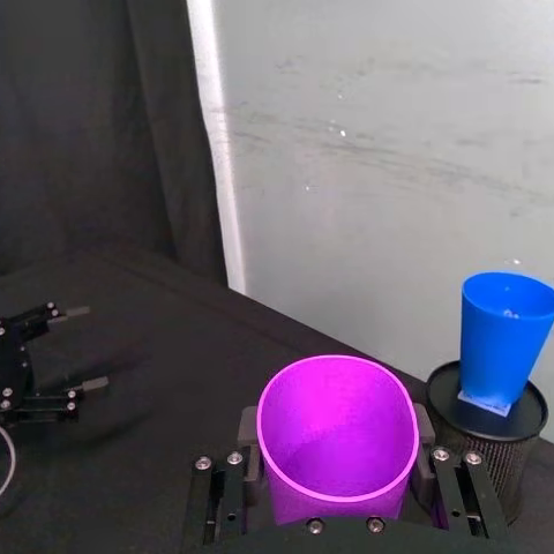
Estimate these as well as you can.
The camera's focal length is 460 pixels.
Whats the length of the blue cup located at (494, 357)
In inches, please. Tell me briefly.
I'd guess 3.7 inches.
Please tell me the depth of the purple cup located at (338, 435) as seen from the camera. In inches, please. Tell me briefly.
About 6.8 inches from the camera.
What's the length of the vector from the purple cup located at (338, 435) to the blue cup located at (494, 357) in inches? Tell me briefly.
That's roughly 6.7 inches.
